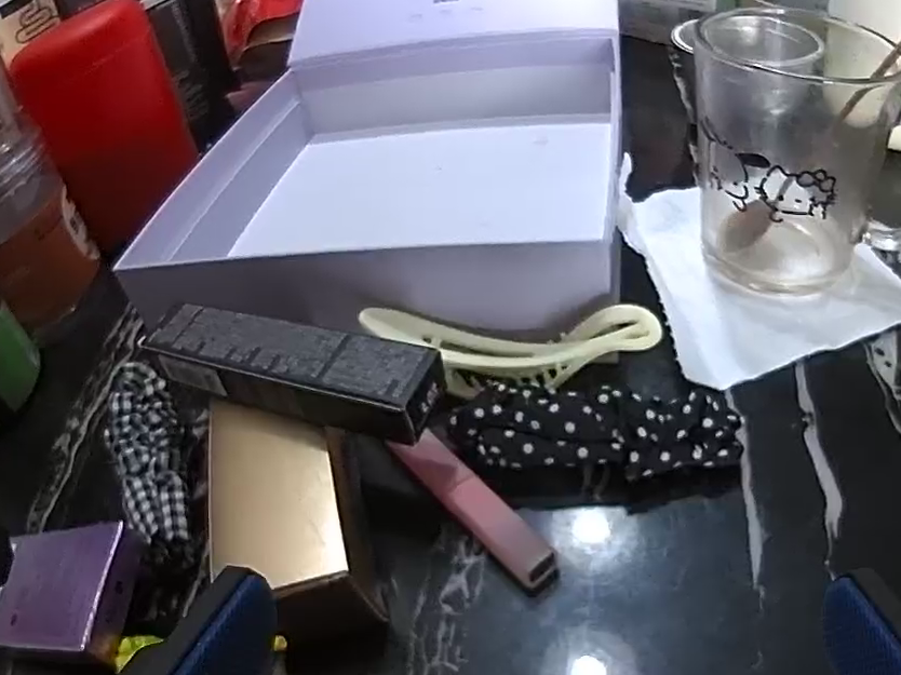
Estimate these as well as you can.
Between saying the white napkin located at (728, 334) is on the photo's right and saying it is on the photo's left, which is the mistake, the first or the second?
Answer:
The second
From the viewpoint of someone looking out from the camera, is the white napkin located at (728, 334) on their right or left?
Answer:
Right
